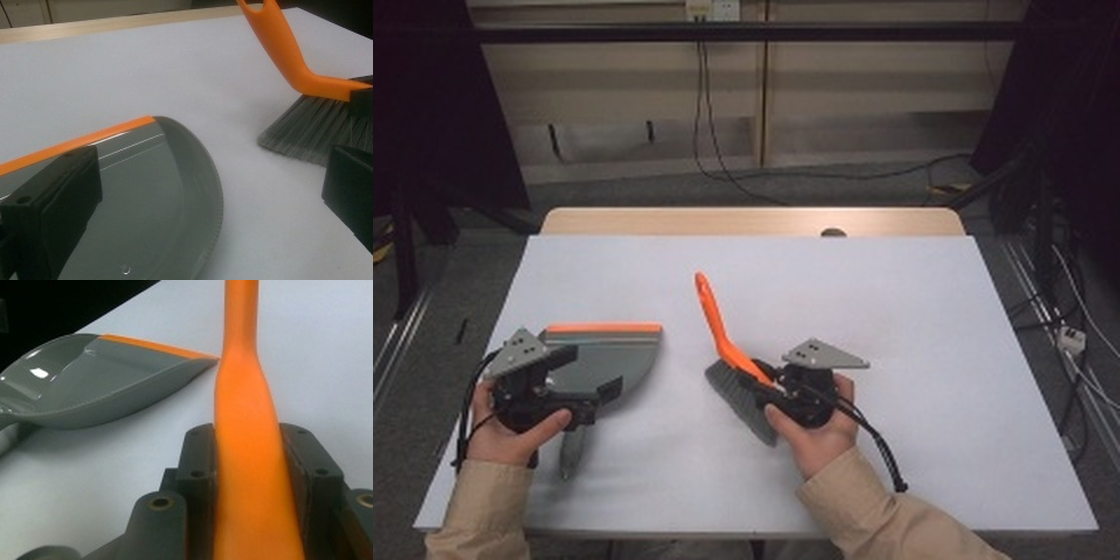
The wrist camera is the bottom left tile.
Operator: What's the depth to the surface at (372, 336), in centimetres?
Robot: 23.3 cm from the camera.
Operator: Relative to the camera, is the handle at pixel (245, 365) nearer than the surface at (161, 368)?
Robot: Yes.
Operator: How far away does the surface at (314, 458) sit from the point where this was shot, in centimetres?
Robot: It's 7.9 cm away.
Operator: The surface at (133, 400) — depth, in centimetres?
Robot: Roughly 23.9 cm from the viewpoint.
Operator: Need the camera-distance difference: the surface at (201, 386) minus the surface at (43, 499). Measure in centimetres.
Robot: Close to 4.1 cm.
